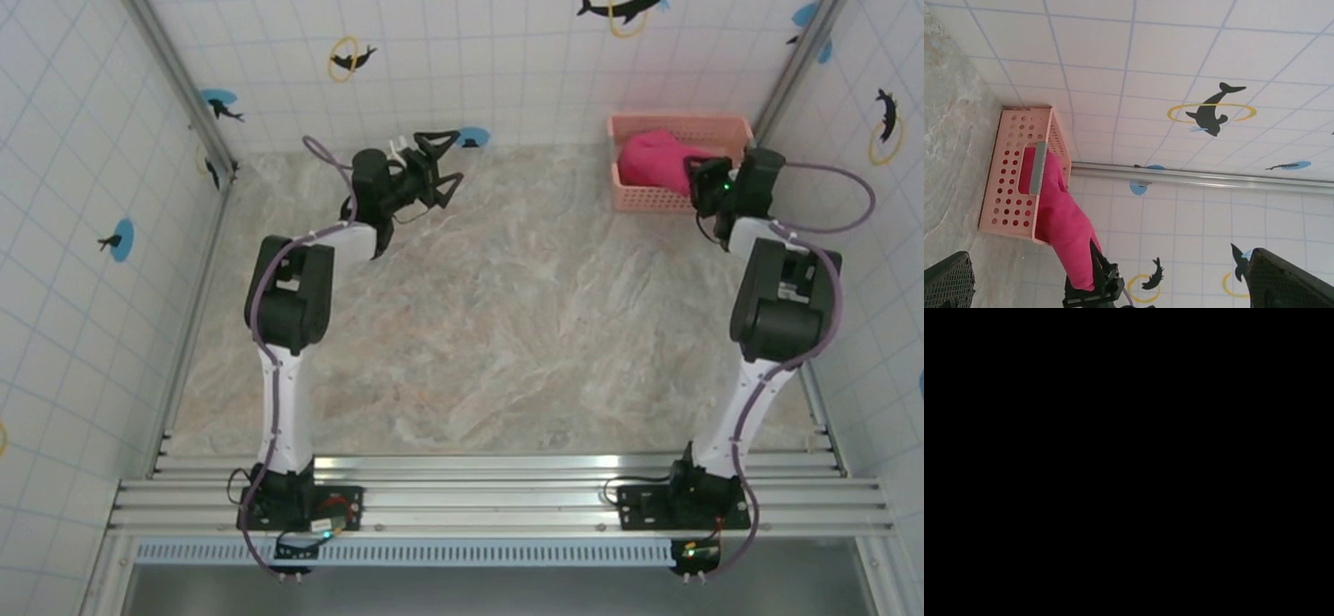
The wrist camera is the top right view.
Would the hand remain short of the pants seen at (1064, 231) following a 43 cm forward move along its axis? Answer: Nope.
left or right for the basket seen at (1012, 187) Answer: Left.
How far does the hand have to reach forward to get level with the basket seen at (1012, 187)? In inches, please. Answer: 11.2 in.
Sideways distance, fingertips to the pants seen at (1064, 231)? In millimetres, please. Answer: 65 mm to the left.
